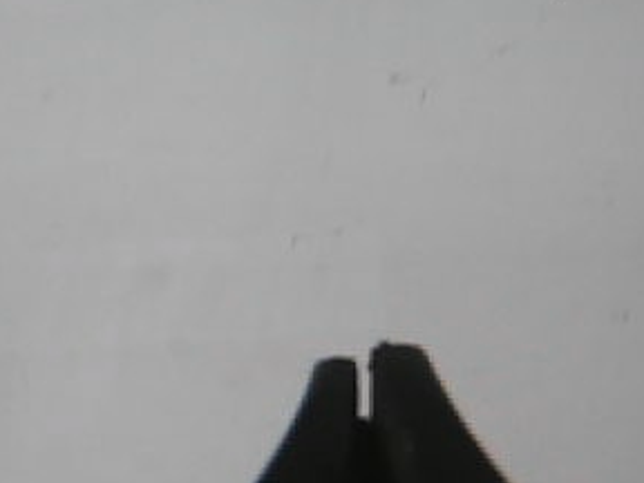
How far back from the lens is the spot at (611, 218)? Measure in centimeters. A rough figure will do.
31 centimeters
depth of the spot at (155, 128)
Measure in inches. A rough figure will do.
13 inches
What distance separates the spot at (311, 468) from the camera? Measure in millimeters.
91 millimeters
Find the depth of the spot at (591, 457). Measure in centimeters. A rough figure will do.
30 centimeters
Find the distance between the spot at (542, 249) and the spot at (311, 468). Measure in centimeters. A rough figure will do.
23 centimeters
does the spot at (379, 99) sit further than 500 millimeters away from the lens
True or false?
False
